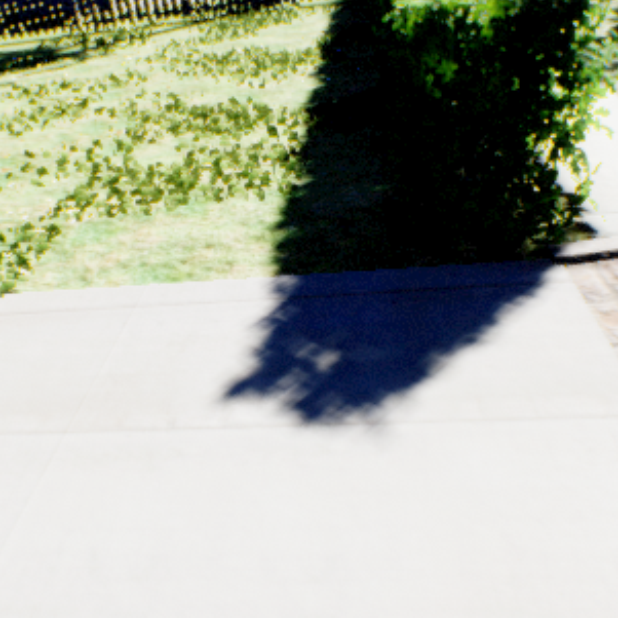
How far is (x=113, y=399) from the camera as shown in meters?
3.54

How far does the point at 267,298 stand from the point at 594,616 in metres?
2.64

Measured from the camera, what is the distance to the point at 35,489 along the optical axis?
3.01m

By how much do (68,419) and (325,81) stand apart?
25.3ft

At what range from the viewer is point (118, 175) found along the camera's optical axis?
6.97m

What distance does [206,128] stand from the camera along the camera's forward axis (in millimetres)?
8097

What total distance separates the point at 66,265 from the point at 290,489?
10.3 feet

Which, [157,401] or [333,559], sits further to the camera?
[157,401]

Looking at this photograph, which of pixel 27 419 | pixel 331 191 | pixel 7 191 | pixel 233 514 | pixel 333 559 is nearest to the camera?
pixel 333 559

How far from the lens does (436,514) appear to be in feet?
8.81

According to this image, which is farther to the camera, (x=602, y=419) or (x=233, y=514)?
(x=602, y=419)

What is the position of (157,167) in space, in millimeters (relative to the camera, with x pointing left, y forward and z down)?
(1676, 7077, -1552)

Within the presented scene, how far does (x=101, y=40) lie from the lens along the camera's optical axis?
675 inches

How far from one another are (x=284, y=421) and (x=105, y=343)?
4.70 ft

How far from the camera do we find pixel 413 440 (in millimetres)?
3061

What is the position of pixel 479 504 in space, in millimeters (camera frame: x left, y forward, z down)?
(-682, 2713, 788)

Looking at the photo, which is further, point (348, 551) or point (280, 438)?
point (280, 438)

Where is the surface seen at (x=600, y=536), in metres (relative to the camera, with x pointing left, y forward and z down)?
(-1.08, 2.53, 0.85)

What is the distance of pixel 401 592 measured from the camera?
240 centimetres

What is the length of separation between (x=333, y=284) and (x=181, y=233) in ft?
5.56

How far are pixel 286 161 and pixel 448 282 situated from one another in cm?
305

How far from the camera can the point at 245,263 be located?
15.9ft

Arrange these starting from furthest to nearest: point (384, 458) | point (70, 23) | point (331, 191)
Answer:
point (70, 23) > point (331, 191) > point (384, 458)
